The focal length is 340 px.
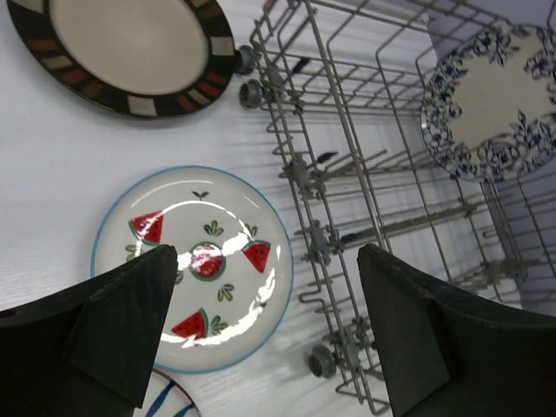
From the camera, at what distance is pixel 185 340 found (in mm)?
322

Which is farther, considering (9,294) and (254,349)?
(254,349)

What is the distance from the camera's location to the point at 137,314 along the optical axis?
11.1cm

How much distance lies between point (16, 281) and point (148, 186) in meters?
0.132

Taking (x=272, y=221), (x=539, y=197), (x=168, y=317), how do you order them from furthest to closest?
(x=539, y=197) → (x=272, y=221) → (x=168, y=317)

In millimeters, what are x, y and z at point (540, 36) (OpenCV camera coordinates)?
(335, -227, 433)

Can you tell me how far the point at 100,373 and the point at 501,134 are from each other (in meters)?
0.565

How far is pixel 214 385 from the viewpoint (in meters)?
0.331

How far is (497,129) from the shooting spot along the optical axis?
0.491m

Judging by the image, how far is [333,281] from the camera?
17.14 inches

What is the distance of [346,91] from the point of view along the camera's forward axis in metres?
0.541

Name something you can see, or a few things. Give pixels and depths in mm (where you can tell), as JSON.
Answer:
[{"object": "rack", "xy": [365, 174]}, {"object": "red-triangle plate", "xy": [195, 261], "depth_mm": 348}]

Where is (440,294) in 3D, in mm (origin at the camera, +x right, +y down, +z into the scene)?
(41, 21, 87)

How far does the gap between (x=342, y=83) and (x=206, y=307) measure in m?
0.400

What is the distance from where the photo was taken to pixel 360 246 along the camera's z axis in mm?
479

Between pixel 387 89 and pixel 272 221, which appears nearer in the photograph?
pixel 272 221

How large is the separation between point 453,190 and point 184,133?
47.3 centimetres

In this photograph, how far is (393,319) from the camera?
0.109 metres
